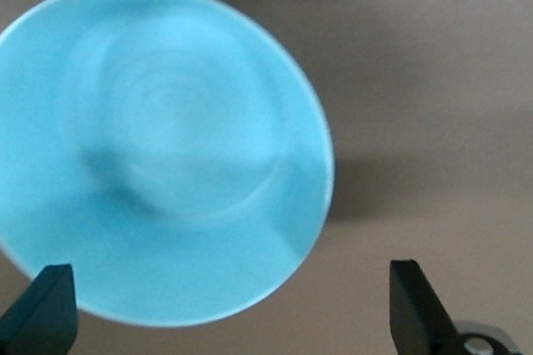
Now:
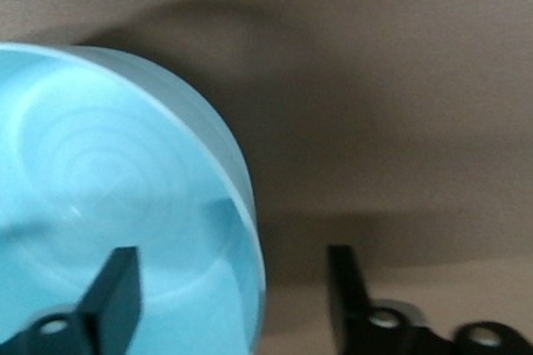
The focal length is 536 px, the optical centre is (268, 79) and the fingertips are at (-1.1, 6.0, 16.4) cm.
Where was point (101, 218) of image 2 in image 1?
[165, 146]
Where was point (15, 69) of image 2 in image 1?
[111, 11]
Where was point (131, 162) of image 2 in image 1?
[199, 98]
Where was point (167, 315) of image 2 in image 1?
[218, 229]
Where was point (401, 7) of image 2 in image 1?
out of view
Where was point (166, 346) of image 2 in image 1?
[218, 253]
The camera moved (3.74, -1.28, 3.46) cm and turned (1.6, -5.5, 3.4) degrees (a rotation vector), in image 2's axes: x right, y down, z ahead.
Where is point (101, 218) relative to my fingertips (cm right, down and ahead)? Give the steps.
In image 1: (165, 146)
Lens distortion: small
Corrected for the turn = (165, 146) rotated by (-1.6, 5.5, -3.4) degrees = (222, 165)
Shift in x = 222 - 101 = 121 px
Pixels from centre = 222 - 268 = -46 px
Depth = (focal length * move right - pixels from centre * move ahead) / shift = (536 * 3.74 - (-46) * 3.46) / 121 = (2004.64 - (-159.16)) / 121 = 2163.8 / 121 = 17.9 cm
Right of the camera = (x - centre x) * depth / focal length = (101 - 268) * 17.9 / 536 = -5.6 cm
Down from the camera = (y - centre y) * depth / focal length = (218 - 79) * 17.9 / 536 = 4.6 cm
From the fingertips = (right, down, depth) - fingertips = (-5.6, 4.6, 17.9) - (-1.1, 6.0, 16.4) = (-4.5, -1.4, 1.5) cm
Between the fingers? no
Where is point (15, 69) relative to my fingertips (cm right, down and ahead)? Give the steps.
In image 1: (111, 11)
Lens distortion: small
Corrected for the turn = (111, 11) rotated by (-1.6, 5.5, -3.4) degrees = (163, 35)
Shift in x = 163 - 15 = 148 px
Pixels from centre = 163 - 268 = -105 px
Depth = (focal length * move right - pixels from centre * move ahead) / shift = (536 * 3.74 - (-105) * 3.46) / 148 = (2004.64 - (-363.3)) / 148 = 2367.94 / 148 = 16.0 cm
Right of the camera = (x - centre x) * depth / focal length = (15 - 268) * 16.0 / 536 = -7.6 cm
Down from the camera = (y - centre y) * depth / focal length = (69 - 79) * 16.0 / 536 = -0.3 cm
From the fingertips = (right, down, depth) - fingertips = (-7.6, -0.3, 16.0) - (-1.1, 6.0, 16.4) = (-6.5, -6.3, -0.4) cm
Between the fingers? no
